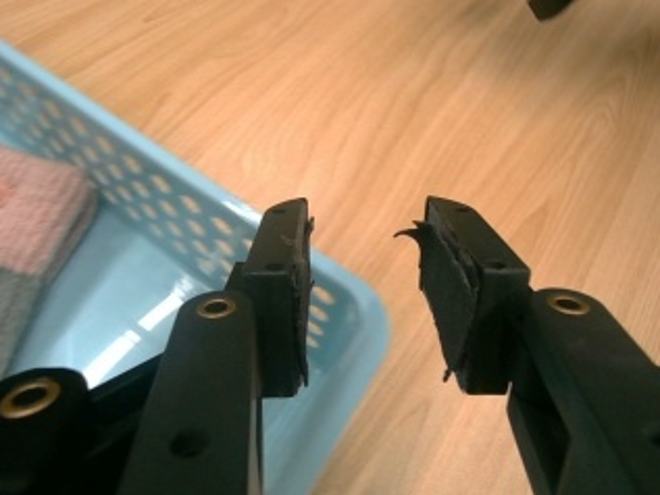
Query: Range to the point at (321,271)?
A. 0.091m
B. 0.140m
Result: B
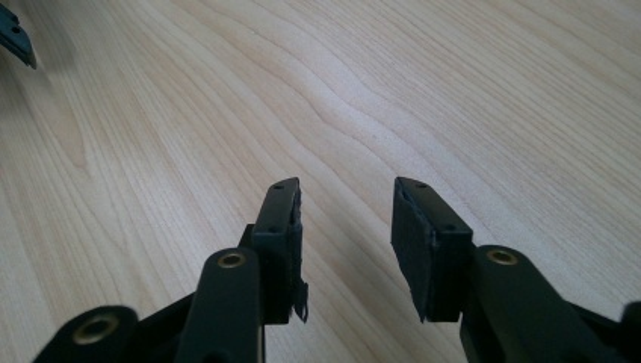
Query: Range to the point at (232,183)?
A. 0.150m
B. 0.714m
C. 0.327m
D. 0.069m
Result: A
